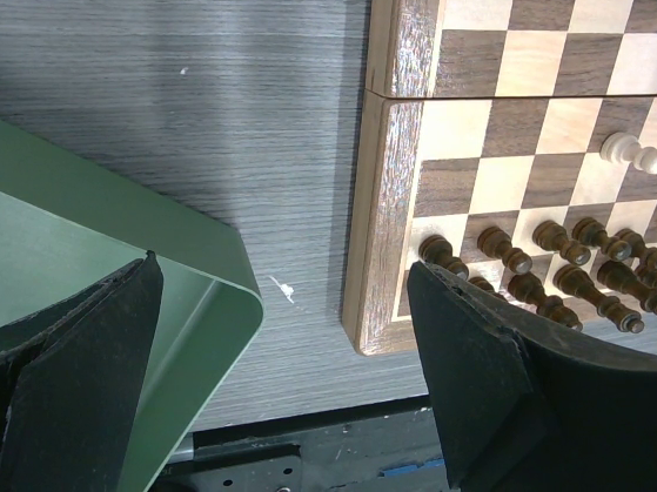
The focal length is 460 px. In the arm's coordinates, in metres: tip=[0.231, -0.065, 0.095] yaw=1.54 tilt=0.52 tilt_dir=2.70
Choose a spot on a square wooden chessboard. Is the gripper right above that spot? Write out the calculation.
Square wooden chessboard: pixel (522, 40)
Where the gripper would land: (249, 184)
Gap right in the image ~ 0.116 m
Gap up in the image ~ 0.067 m
Image right, in the arm's axes = (cos(yaw), sin(yaw)) = (cos(1.54), sin(1.54)) = (0.031, 1.000)
Image up, in the arm's axes = (-sin(yaw), cos(yaw)) = (-1.000, 0.031)
Move = gap right * image right + gap up * image up = 0.116 * (0.031, 1.000) + 0.067 * (-1.000, 0.031) = (-0.063, 0.118) m
Target = tip + move = (0.231, -0.065) + (-0.063, 0.118) = (0.168, 0.053) m
Distance to move = sqrt((-0.063)**2 + 0.118**2) = 0.134 m
Lined up (within 0.02 m)? 0.134 >= 0.02, so no
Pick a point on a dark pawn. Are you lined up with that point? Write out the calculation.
Dark pawn: pixel (493, 242)
Where the gripper would land: (249, 184)
Gap right in the image ~ 0.121 m
Gap up in the image ~ -0.030 m
Image right, in the arm's axes = (cos(yaw), sin(yaw)) = (cos(1.54), sin(1.54)) = (0.031, 1.000)
Image up, in the arm's axes = (-sin(yaw), cos(yaw)) = (-1.000, 0.031)
Move = gap right * image right + gap up * image up = 0.121 * (0.031, 1.000) + (-0.030) * (-1.000, 0.031) = (0.034, 0.120) m
Target = tip + move = (0.231, -0.065) + (0.034, 0.120) = (0.265, 0.055) m
Distance to move = sqrt(0.034**2 + 0.120**2) = 0.125 m
Lined up (within 0.02 m)? 0.125 >= 0.02, so no
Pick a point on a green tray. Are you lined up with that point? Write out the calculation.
Green tray: pixel (33, 222)
Where the gripper would land: (249, 184)
Gap right in the image ~ -0.099 m
Gap up in the image ~ -0.012 m
Image right, in the arm's axes = (cos(yaw), sin(yaw)) = (cos(1.54), sin(1.54)) = (0.031, 1.000)
Image up, in the arm's axes = (-sin(yaw), cos(yaw)) = (-1.000, 0.031)
Move = gap right * image right + gap up * image up = -0.099 * (0.031, 1.000) + (-0.012) * (-1.000, 0.031) = (0.009, -0.099) m
Target = tip + move = (0.231, -0.065) + (0.009, -0.099) = (0.240, -0.164) m
Distance to move = sqrt(0.009**2 + (-0.099)**2) = 0.099 m
Lined up (within 0.02 m)? 0.099 >= 0.02, so no
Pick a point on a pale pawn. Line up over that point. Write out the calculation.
Pale pawn: pixel (621, 148)
Where the gripper would land: (249, 184)
Gap right in the image ~ 0.179 m
Gap up in the image ~ 0.018 m
Image right, in the arm's axes = (cos(yaw), sin(yaw)) = (cos(1.54), sin(1.54)) = (0.031, 1.000)
Image up, in the arm's axes = (-sin(yaw), cos(yaw)) = (-1.000, 0.031)
Move = gap right * image right + gap up * image up = 0.179 * (0.031, 1.000) + 0.018 * (-1.000, 0.031) = (-0.012, 0.180) m
Target = tip + move = (0.231, -0.065) + (-0.012, 0.180) = (0.219, 0.115) m
Distance to move = sqrt((-0.012)**2 + 0.180**2) = 0.180 m
Lined up already (within 0.02 m)? 0.180 >= 0.02, so no
